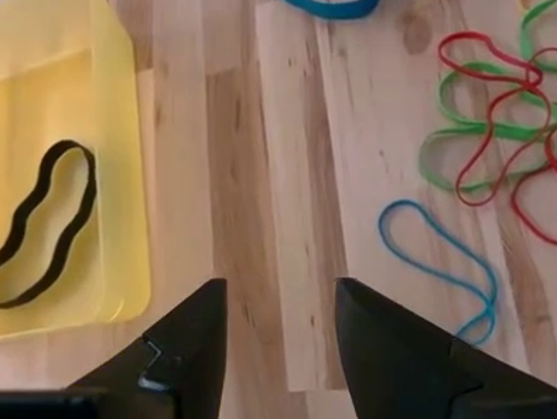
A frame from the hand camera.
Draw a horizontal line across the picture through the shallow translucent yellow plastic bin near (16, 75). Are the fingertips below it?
yes
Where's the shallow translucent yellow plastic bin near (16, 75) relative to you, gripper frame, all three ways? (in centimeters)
left 22.1 centimeters, up 4.0 centimeters and forward 33.5 centimeters
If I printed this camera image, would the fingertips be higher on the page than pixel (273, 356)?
yes
